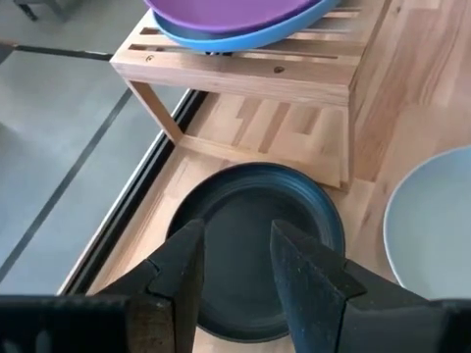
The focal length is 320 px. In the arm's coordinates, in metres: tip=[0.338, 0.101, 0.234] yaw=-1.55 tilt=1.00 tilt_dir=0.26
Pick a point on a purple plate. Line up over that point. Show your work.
Purple plate: pixel (214, 16)
Going straight down, the gripper lands at: (316, 336)
Gap right in the picture ≈ -0.021 m
Gap up in the picture ≈ 0.210 m
Picture right, in the arm's axes = (cos(yaw), sin(yaw)) = (cos(-1.55), sin(-1.55)) = (0.021, -1.000)
Picture up, in the arm's axes = (-sin(yaw), cos(yaw)) = (1.000, 0.021)
Move = gap right × picture right + gap up × picture up = -0.021 × (0.021, -1.000) + 0.210 × (1.000, 0.021) = (0.210, 0.025) m
Target = tip + move = (0.338, 0.101) + (0.210, 0.025) = (0.548, 0.126) m
Distance to move = √(0.210² + 0.025²) = 0.211 m
Already lined up (within 0.02 m)? 0.211 ≥ 0.02, so no
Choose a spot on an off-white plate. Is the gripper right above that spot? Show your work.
Off-white plate: pixel (453, 222)
Going straight down, the gripper lands at: (316, 336)
Gap right in the picture ≈ 0.144 m
Gap up in the picture ≈ 0.090 m
Picture right, in the arm's axes = (cos(yaw), sin(yaw)) = (cos(-1.55), sin(-1.55)) = (0.021, -1.000)
Picture up, in the arm's axes = (-sin(yaw), cos(yaw)) = (1.000, 0.021)
Move = gap right × picture right + gap up × picture up = 0.144 × (0.021, -1.000) + 0.090 × (1.000, 0.021) = (0.093, -0.142) m
Target = tip + move = (0.338, 0.101) + (0.093, -0.142) = (0.431, -0.041) m
Distance to move = √(0.093² + (-0.142)²) = 0.170 m
Lined up (within 0.02 m)? 0.170 ≥ 0.02, so no
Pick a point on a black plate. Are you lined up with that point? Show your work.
Black plate: pixel (257, 192)
Going straight down, the gripper lands at: (316, 336)
Gap right in the picture ≈ -0.040 m
Gap up in the picture ≈ 0.159 m
Picture right, in the arm's axes = (cos(yaw), sin(yaw)) = (cos(-1.55), sin(-1.55)) = (0.021, -1.000)
Picture up, in the arm's axes = (-sin(yaw), cos(yaw)) = (1.000, 0.021)
Move = gap right × picture right + gap up × picture up = -0.040 × (0.021, -1.000) + 0.159 × (1.000, 0.021) = (0.158, 0.043) m
Target = tip + move = (0.338, 0.101) + (0.158, 0.043) = (0.496, 0.144) m
Distance to move = √(0.158² + 0.043²) = 0.164 m
Lined up (within 0.02 m)? 0.164 ≥ 0.02, so no
